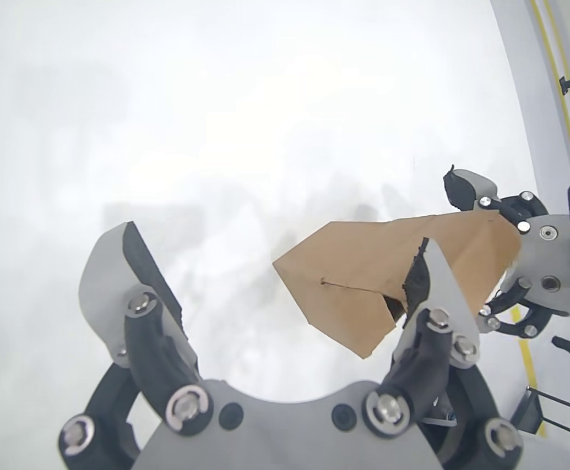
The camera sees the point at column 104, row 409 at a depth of 7.1cm.
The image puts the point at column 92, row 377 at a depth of 18.5cm.
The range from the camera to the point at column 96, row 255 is 9.0cm.
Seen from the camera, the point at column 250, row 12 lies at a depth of 22.2cm.
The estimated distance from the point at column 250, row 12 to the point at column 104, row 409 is 28.8cm.
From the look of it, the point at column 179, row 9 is 19.6cm from the camera.
